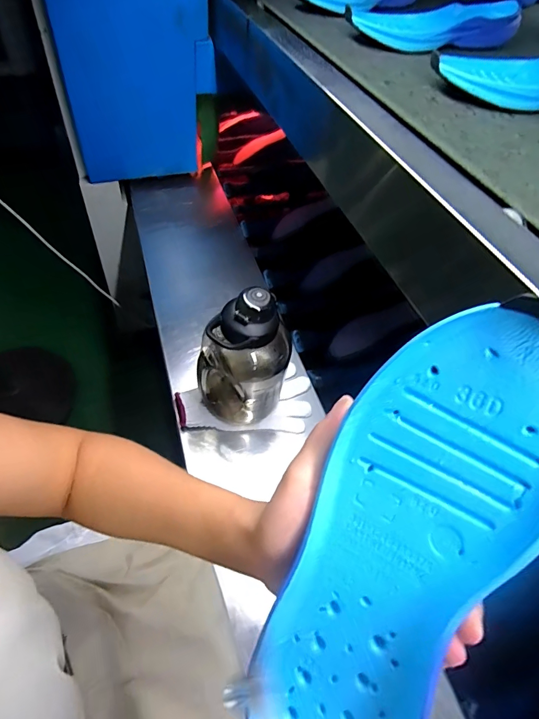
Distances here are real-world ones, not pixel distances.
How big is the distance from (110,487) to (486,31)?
2.473 ft

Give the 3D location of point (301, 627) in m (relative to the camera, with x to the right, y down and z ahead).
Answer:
(0.015, 0.140, 0.229)

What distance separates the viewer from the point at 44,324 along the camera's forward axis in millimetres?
1248

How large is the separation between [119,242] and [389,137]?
0.838m

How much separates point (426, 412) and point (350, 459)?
4.6cm

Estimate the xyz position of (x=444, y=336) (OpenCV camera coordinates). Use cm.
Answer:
(8.2, -1.2, 20.4)

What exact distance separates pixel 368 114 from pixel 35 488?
453 millimetres

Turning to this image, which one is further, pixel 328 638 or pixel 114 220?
pixel 114 220

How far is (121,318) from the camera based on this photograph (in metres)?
1.256

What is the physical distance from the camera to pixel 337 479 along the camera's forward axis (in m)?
0.226

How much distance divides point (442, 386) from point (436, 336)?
0.025 m

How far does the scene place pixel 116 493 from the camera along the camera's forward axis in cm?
31.4

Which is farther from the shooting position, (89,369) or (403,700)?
(89,369)

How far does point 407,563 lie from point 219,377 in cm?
48.9

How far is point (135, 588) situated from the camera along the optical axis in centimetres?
47.6

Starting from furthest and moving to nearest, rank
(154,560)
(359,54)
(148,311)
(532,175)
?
(148,311)
(359,54)
(154,560)
(532,175)

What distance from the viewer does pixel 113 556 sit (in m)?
0.505

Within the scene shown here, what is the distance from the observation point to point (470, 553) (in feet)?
0.663

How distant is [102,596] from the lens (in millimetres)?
460

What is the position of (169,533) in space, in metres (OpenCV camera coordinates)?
(-0.074, 0.123, 0.295)

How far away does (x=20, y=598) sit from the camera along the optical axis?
23.3 centimetres

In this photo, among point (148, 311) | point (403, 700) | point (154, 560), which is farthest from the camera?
point (148, 311)

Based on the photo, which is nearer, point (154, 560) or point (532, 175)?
point (532, 175)
